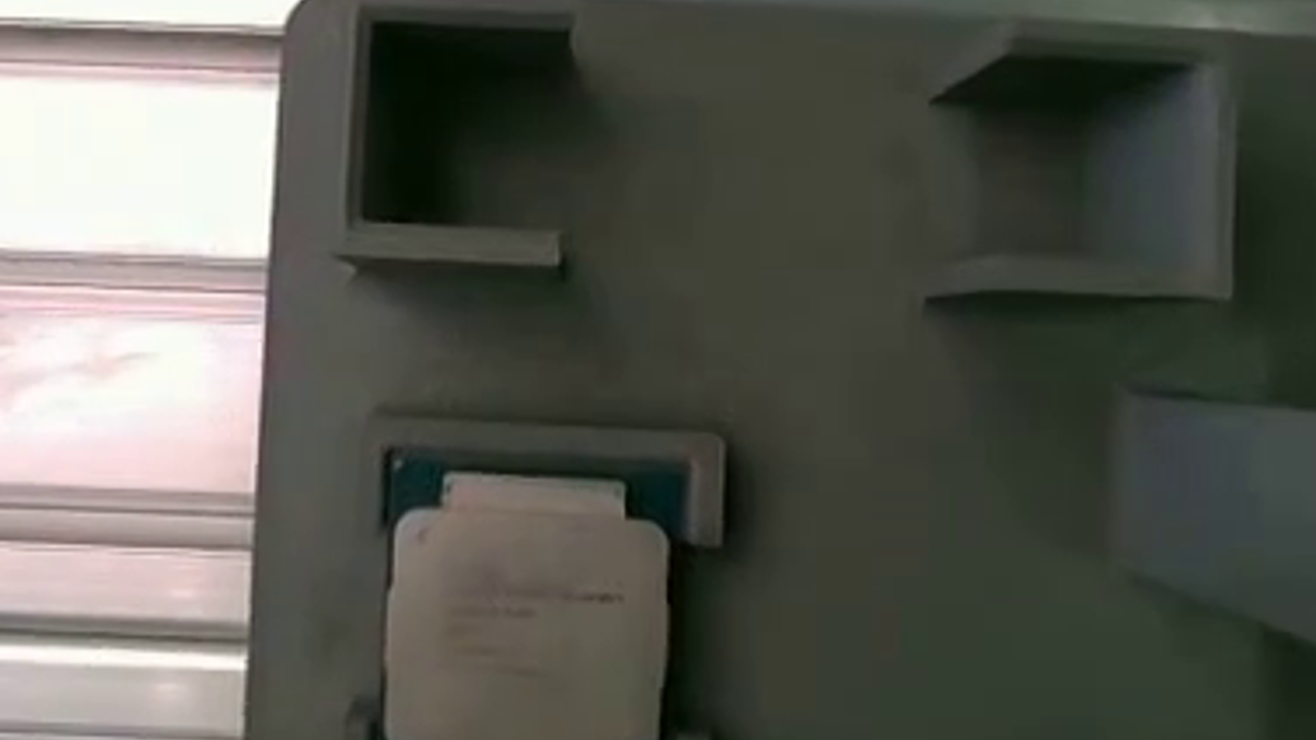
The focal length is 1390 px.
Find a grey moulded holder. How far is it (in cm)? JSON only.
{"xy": [1083, 137], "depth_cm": 22.9}
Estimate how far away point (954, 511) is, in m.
0.229
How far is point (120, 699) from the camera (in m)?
0.234
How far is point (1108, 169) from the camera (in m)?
0.221
